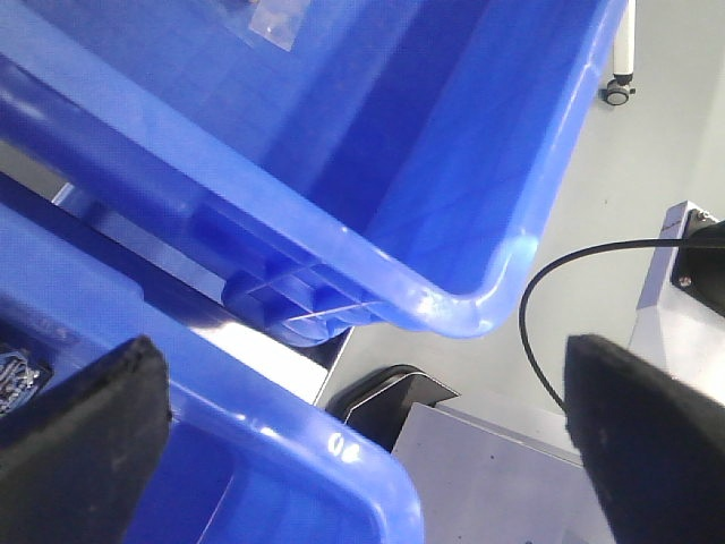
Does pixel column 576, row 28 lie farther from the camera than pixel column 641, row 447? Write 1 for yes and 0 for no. 1
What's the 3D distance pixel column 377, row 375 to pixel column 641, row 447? Around 102.1 cm
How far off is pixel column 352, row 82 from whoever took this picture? Around 39.3 cm
